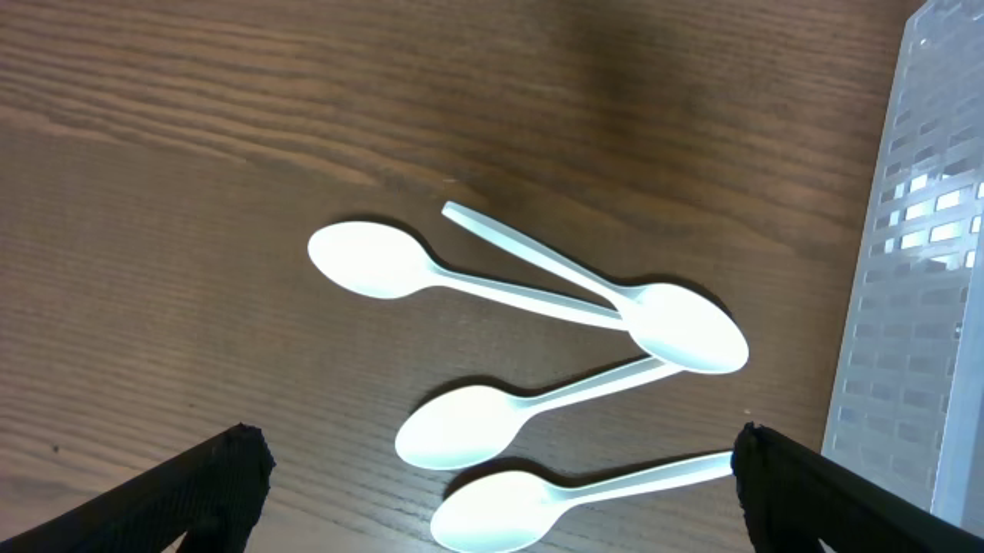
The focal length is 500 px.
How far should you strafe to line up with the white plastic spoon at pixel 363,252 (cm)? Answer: About 6.8 centimeters left, I think.
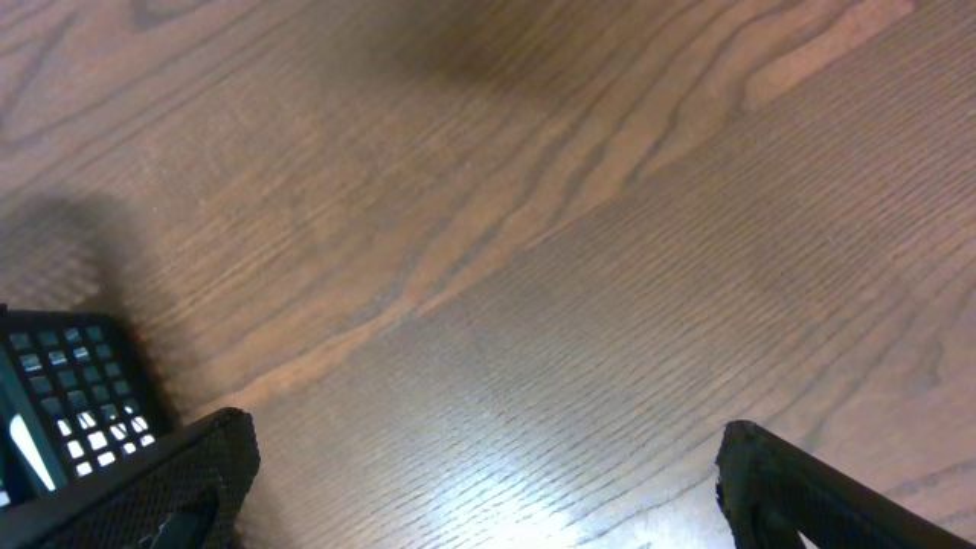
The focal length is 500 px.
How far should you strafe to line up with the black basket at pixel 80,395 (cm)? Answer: About 21.5 centimeters left, I think.
